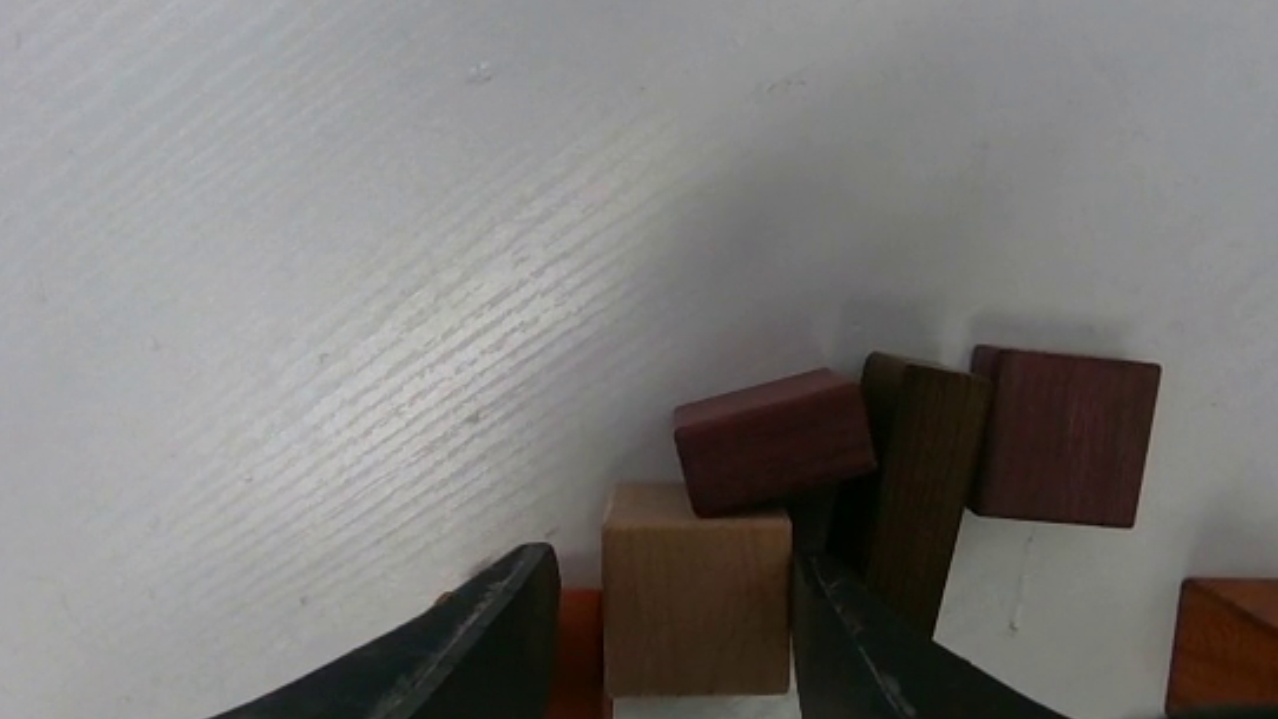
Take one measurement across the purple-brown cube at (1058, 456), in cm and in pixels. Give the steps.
Physical size ~ 2.9 cm
Endpoints: (1053, 523), (1067, 353)
Apparent size = sqrt((1067 - 1053)**2 + (523 - 353)**2) = 171 px
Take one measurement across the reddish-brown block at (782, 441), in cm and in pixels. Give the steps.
Physical size ~ 2.9 cm
Endpoints: (683, 469), (867, 418)
Apparent size = sqrt((867 - 683)**2 + (469 - 418)**2) = 191 px
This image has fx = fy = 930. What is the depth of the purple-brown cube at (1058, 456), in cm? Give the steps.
Distance from the camera = focal length * physical size / apparent size = 930 * 2.9 / 171 = 15.8 cm
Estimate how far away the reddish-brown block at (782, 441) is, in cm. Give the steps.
Distance from the camera = focal length * physical size / apparent size = 930 * 2.9 / 191 = 14.1 cm
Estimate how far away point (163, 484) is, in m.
0.17
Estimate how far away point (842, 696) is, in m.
0.10
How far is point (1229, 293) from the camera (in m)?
0.17
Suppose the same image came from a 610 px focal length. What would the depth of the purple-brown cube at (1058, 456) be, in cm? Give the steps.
Distance from the camera = focal length * physical size / apparent size = 610 * 2.9 / 171 = 10.3 cm
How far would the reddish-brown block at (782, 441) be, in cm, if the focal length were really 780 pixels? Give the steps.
Distance from the camera = focal length * physical size / apparent size = 780 * 2.9 / 191 = 11.8 cm
